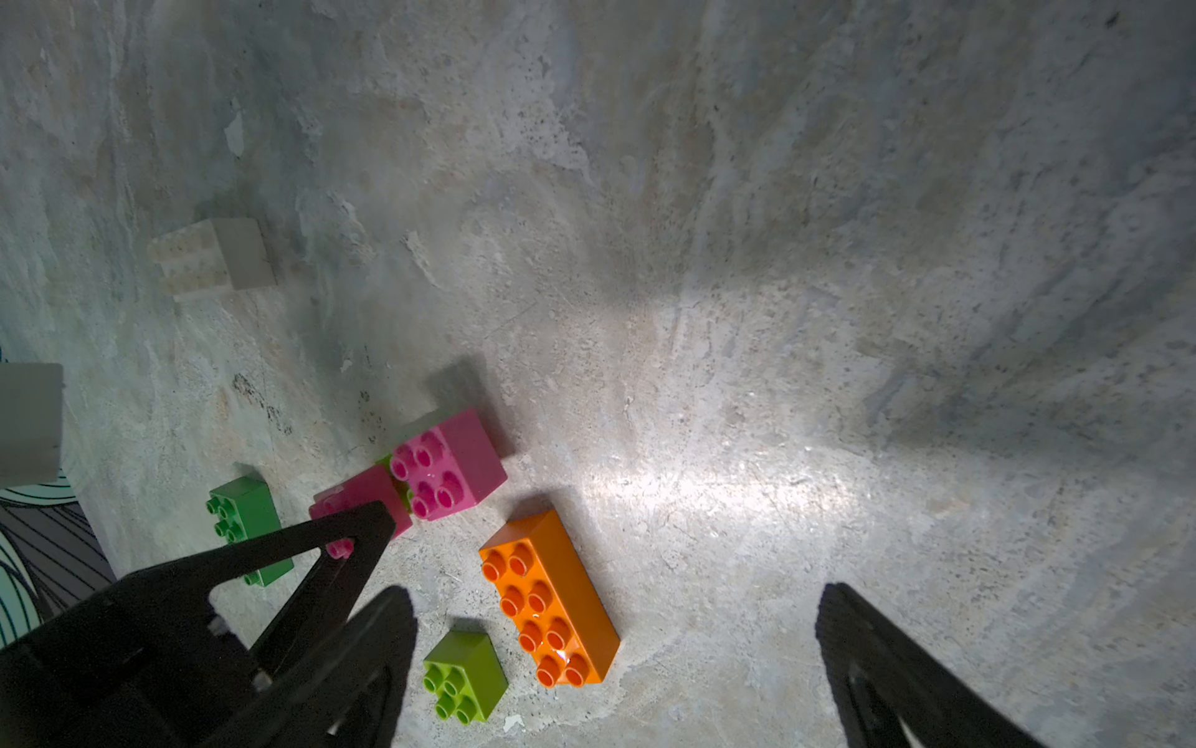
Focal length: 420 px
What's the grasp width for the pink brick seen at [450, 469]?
about 0.036 m

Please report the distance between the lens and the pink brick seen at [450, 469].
about 0.158 m

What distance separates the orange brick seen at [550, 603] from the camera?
about 0.168 m

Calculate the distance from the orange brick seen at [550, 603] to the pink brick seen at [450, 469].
about 0.064 m

